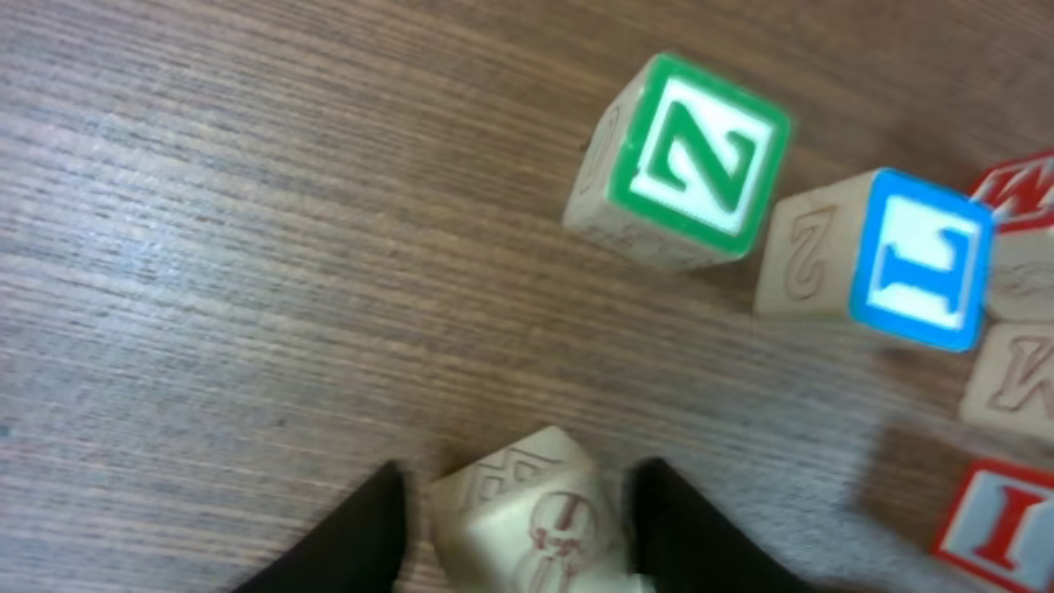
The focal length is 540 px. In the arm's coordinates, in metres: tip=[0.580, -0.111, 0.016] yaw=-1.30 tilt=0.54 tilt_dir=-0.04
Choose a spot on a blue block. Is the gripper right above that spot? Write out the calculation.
Blue block: at (919, 279)
Going straight down, the gripper lands at: (524, 486)
Error right in the image ≈ 0.078 m
Error up in the image ≈ 0.038 m
Image right, in the arm's axes = (cos(yaw), sin(yaw)) = (cos(-1.30), sin(-1.30)) = (0.267, -0.964)
Image up, in the arm's axes = (-sin(yaw), cos(yaw)) = (0.964, 0.267)
Move = error right * image right + error up * image up = 0.078 * (0.267, -0.964) + 0.038 * (0.964, 0.267) = (0.057, -0.065) m
Goal = tip + move = (0.580, -0.111) + (0.057, -0.065) = (0.637, -0.176) m
Distance to move = sqrt(0.057^2 + (-0.065)^2) = 0.086 m
Lined up (within 0.02 m)? 0.086 >= 0.02, so no
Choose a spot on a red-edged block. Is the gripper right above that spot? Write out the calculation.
Red-edged block: at (997, 536)
Going straight down, the gripper lands at: (524, 486)
Error right in the image ≈ 0.115 m
Error up in the image ≈ -0.019 m
Image right, in the arm's axes = (cos(yaw), sin(yaw)) = (cos(-1.30), sin(-1.30)) = (0.267, -0.964)
Image up, in the arm's axes = (-sin(yaw), cos(yaw)) = (0.964, 0.267)
Move = error right * image right + error up * image up = 0.115 * (0.267, -0.964) + (-0.019) * (0.964, 0.267) = (0.012, -0.116) m
Goal = tip + move = (0.580, -0.111) + (0.012, -0.116) = (0.592, -0.227) m
Distance to move = sqrt(0.012^2 + (-0.116)^2) = 0.117 m
Lined up (within 0.02 m)? 0.117 >= 0.02, so no
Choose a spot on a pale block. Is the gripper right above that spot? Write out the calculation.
Pale block: at (1008, 402)
Going straight down, the gripper lands at: (524, 486)
Error right in the image ≈ 0.123 m
Error up in the image ≈ 0.010 m
Image right, in the arm's axes = (cos(yaw), sin(yaw)) = (cos(-1.30), sin(-1.30)) = (0.267, -0.964)
Image up, in the arm's axes = (-sin(yaw), cos(yaw)) = (0.964, 0.267)
Move = error right * image right + error up * image up = 0.123 * (0.267, -0.964) + 0.010 * (0.964, 0.267) = (0.042, -0.116) m
Goal = tip + move = (0.580, -0.111) + (0.042, -0.116) = (0.622, -0.227) m
Distance to move = sqrt(0.042^2 + (-0.116)^2) = 0.123 m
Lined up (within 0.02 m)? 0.123 >= 0.02, so no
